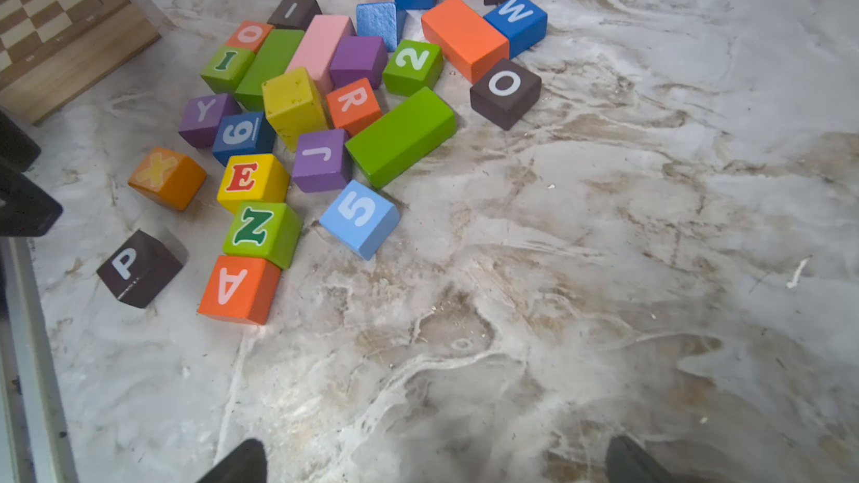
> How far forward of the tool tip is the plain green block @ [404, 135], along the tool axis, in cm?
Roughly 14.1cm
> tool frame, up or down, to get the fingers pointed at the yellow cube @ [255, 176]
Up
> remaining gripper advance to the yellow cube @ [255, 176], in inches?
Roughly 5.1in
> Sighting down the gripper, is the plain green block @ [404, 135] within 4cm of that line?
No
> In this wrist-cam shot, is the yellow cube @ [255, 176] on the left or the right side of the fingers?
Left
